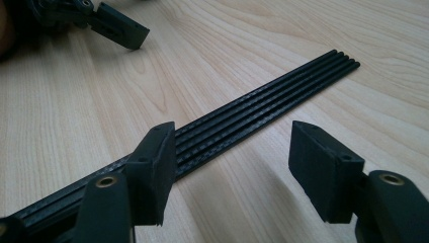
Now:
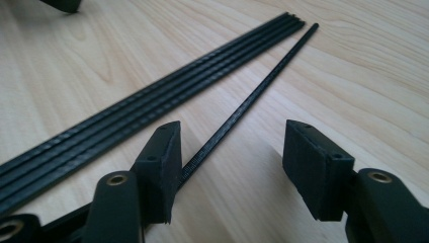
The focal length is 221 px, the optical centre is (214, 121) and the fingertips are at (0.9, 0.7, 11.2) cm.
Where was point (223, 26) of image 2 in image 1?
[270, 63]
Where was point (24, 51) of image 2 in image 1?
[96, 82]
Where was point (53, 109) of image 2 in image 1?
[116, 135]
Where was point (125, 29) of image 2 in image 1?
[180, 64]
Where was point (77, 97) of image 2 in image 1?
[136, 125]
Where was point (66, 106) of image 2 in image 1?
[127, 133]
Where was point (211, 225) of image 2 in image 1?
out of view
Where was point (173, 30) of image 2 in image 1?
[223, 66]
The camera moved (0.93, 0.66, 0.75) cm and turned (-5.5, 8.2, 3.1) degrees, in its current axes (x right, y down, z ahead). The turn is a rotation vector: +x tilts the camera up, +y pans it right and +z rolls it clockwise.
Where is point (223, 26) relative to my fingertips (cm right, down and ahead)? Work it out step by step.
Match in image 1: (270, 63)
Lens distortion: small
With the camera's turn undone = (270, 63) rotated by (5.5, -8.2, -3.1) degrees = (235, 39)
Disparity in y = 39 - 26 = 13 px
Pixels from centre = 39 - 121 = -82 px
Depth = (focal length · move down - pixels from centre · move ahead) / disparity = (221 · 0.66 - (-82) · 0.75) / 13 = (145.86 - (-61.5)) / 13 = 207.36 / 13 = 16.0 cm
Right of the camera = (x - centre x) · depth / focal length = (223 - 214) · 16.0 / 221 = 0.7 cm
Down from the camera = (y - centre y) · depth / focal length = (26 - 121) · 16.0 / 221 = -6.9 cm
From the fingertips = (right, down, depth) - fingertips = (0.7, -6.9, 16.0) - (0.9, 0.7, 11.2) = (-0.2, -7.6, 4.8) cm
Between the fingers? no
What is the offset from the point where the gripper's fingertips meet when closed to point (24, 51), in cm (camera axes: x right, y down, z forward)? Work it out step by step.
Match in image 1: (96, 82)
Lens distortion: small
With the camera's turn undone = (96, 82) rotated by (5.5, -8.2, -3.1) degrees = (45, 63)
Disparity in x = 45 - 24 = 21 px
Pixels from centre = 45 - 214 = -169 px
Depth = (focal length · move right - pixels from centre · move ahead) / disparity = (221 · 0.93 - (-169) · 0.75) / 21 = (205.53 - (-126.75)) / 21 = 332.28 / 21 = 15.8 cm
Right of the camera = (x - centre x) · depth / focal length = (24 - 214) · 15.8 / 221 = -13.6 cm
Down from the camera = (y - centre y) · depth / focal length = (51 - 121) · 15.8 / 221 = -5.0 cm
From the fingertips = (right, down, depth) - fingertips = (-13.6, -5.0, 15.8) - (0.9, 0.7, 11.2) = (-14.5, -5.7, 4.6) cm
Between the fingers? no
